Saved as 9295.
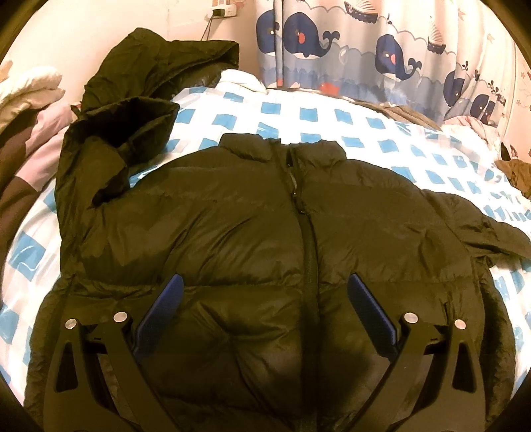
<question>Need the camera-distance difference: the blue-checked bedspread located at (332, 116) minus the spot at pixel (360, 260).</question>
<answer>34 centimeters</answer>
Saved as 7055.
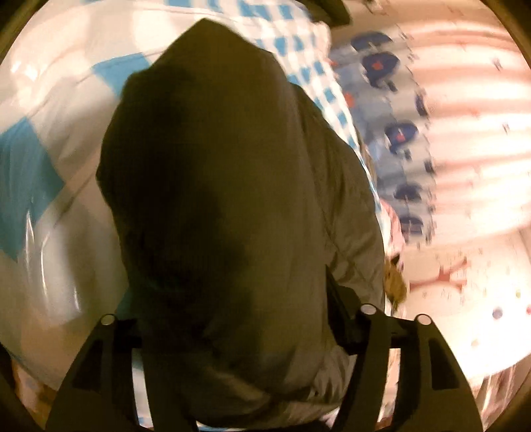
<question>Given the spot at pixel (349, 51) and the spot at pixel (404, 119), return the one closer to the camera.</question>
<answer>the spot at pixel (349, 51)</answer>
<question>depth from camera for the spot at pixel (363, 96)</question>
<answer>81 centimeters</answer>
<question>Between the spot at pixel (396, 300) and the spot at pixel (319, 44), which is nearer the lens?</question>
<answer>the spot at pixel (319, 44)</answer>
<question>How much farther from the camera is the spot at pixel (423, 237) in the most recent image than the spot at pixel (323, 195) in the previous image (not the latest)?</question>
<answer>106 centimeters</answer>
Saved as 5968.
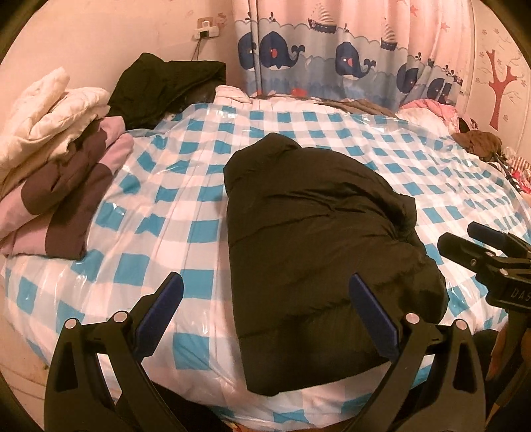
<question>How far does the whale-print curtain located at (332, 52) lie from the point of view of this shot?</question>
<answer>79 centimeters</answer>
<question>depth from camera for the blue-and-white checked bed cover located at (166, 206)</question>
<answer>41 centimeters</answer>
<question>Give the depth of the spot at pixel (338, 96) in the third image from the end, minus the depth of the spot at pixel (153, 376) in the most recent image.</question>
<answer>59 centimeters</answer>
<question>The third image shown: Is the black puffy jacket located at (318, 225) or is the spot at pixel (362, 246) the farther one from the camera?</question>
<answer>the black puffy jacket located at (318, 225)</answer>
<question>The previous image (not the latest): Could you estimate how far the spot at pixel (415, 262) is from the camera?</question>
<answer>153 centimeters</answer>
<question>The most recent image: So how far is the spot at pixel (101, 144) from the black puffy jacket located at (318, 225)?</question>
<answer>43 centimeters</answer>
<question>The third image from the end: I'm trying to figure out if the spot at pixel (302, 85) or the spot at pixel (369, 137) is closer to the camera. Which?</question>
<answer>the spot at pixel (369, 137)</answer>
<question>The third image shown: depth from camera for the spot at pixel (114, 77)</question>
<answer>54 centimeters</answer>
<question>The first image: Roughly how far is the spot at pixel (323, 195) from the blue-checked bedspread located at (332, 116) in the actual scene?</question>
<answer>41 centimeters</answer>
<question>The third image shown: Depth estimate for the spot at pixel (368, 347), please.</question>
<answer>13 centimeters</answer>
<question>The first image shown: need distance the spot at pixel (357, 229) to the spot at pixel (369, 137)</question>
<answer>41 centimeters</answer>
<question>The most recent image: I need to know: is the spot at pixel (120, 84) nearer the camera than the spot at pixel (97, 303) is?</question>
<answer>no</answer>
